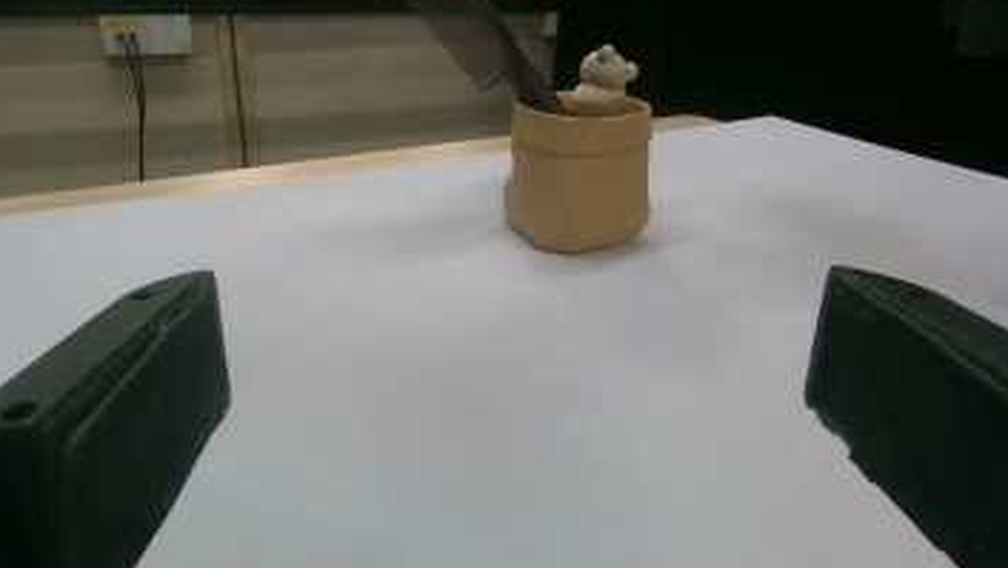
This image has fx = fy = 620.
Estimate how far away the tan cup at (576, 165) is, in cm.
34.2
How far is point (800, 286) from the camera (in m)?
0.326
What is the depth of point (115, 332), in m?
0.071
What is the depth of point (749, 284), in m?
0.325
